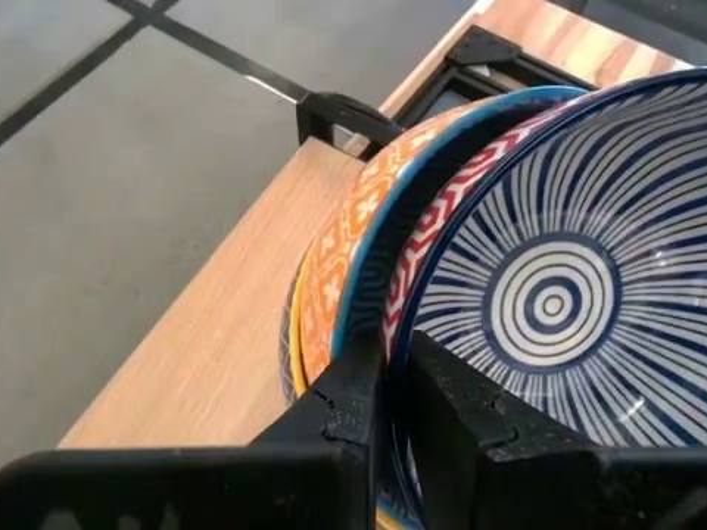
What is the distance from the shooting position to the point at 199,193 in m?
1.338

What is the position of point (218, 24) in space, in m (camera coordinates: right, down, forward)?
(-0.484, -0.863, 1.701)

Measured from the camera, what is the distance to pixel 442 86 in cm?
48.7

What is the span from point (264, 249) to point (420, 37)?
1.731 meters

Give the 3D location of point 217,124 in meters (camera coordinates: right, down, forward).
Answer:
(-0.421, -0.433, 1.466)

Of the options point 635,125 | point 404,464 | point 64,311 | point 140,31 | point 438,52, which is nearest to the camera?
point 404,464

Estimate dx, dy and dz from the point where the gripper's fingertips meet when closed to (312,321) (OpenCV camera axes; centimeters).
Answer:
(-1.8, -0.7, 0.3)

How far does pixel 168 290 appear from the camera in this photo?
119.1 centimetres

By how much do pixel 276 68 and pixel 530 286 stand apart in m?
1.627

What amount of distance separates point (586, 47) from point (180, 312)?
548 millimetres

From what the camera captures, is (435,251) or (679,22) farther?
(679,22)

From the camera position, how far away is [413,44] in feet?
5.607

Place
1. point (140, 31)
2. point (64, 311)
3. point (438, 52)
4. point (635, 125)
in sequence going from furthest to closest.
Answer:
point (140, 31), point (64, 311), point (438, 52), point (635, 125)

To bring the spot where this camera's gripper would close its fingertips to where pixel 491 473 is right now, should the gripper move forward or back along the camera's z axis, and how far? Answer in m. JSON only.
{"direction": "back", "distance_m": 0.055}

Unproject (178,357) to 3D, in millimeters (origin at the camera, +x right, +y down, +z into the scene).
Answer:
(-79, 42, 215)

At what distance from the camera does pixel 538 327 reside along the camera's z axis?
150 millimetres

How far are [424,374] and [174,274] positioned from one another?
1226 millimetres

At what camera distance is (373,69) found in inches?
64.22

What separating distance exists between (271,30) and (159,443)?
1.766 metres

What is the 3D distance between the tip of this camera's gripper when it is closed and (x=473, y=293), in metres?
0.044

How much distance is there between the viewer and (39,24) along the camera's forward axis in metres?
1.656

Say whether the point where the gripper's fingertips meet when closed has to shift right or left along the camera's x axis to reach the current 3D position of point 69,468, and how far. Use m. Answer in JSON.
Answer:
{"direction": "left", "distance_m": 0.030}

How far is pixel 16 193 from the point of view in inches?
51.43

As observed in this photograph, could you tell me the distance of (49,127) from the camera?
1.425 metres

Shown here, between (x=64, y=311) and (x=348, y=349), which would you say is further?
(x=64, y=311)

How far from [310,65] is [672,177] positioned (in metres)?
1.633

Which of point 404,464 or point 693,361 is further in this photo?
point 693,361
